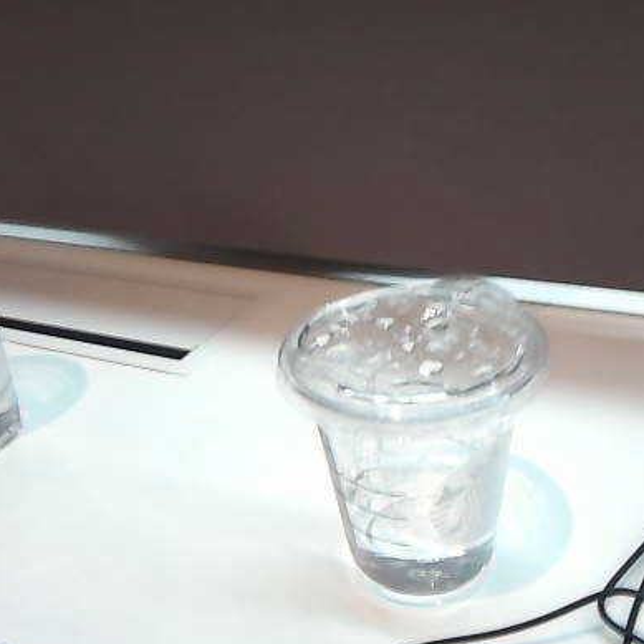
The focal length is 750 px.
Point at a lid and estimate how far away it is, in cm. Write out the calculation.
Location: (442, 348)
Edges: (282, 374), (544, 333)
Size in pixels = √((544 - 282)² + (374 - 333)²) = 265 px
Actual size ≈ 9.2 cm
Distance = focal length · actual size / size in pixels = 750 · 9.2 / 265 = 26.0 cm
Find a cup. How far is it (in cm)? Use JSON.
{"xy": [409, 376], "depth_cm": 25.3}
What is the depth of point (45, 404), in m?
0.451
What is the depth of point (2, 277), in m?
0.626
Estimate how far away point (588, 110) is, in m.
0.419
